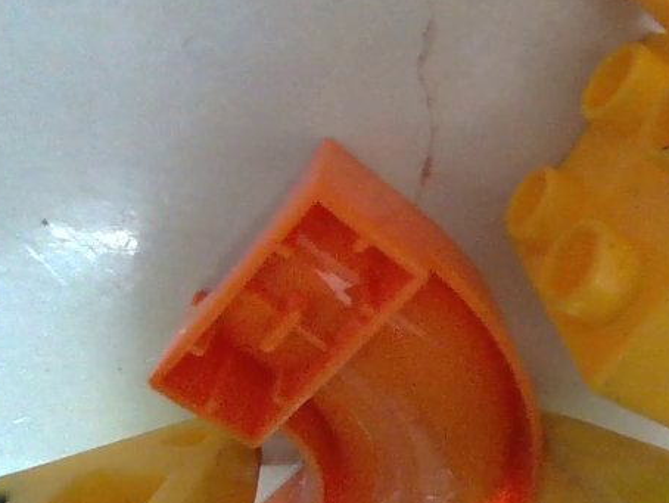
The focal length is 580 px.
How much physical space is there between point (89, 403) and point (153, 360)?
1.4 cm

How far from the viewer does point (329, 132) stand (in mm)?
73

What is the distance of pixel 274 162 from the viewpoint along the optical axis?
7.5 centimetres

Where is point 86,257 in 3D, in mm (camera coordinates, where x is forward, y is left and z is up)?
(82, 34, -1)

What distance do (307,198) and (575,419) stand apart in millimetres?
56

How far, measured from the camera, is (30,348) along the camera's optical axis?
0.294 feet

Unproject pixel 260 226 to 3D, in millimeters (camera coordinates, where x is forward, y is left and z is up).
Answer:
(79, 10, 3)

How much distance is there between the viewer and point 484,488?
8.1 cm

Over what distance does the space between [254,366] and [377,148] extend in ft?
0.101

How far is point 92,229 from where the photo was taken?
80mm

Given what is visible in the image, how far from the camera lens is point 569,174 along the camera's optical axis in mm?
67

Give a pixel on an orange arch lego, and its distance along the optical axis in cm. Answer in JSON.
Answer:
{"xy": [404, 363], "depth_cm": 7.1}

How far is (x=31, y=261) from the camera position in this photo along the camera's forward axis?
0.272ft

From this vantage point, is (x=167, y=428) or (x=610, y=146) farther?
(x=167, y=428)

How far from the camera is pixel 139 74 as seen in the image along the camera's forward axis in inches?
2.78

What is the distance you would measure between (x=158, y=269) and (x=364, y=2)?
4.5 centimetres
